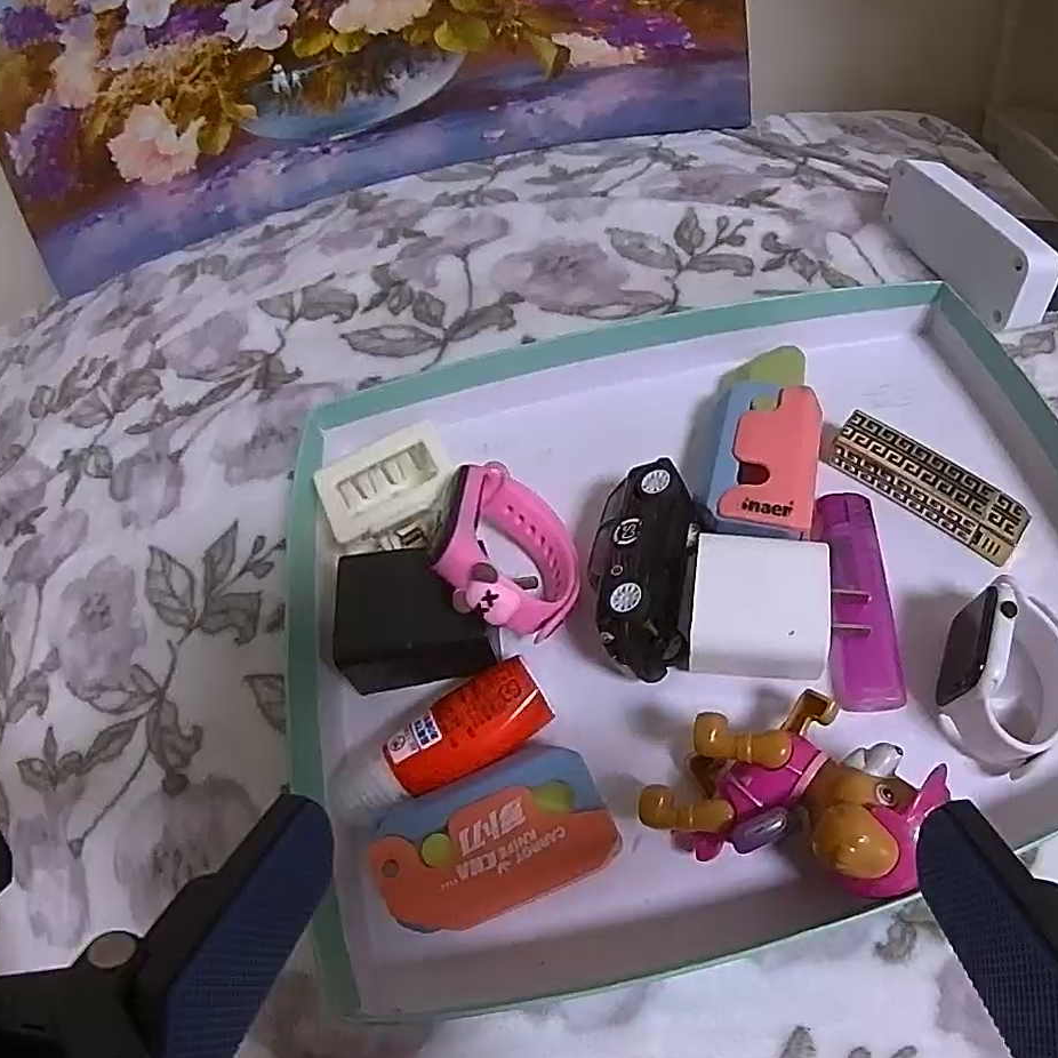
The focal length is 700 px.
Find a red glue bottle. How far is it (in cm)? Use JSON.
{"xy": [457, 722], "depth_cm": 20.1}
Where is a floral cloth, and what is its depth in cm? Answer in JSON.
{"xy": [33, 590], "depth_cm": 27.4}
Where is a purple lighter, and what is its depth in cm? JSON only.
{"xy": [862, 601], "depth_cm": 22.0}
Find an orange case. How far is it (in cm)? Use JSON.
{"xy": [490, 852], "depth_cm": 18.2}
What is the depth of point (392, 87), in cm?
37.4
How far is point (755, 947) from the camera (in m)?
0.158
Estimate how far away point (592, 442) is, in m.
0.277
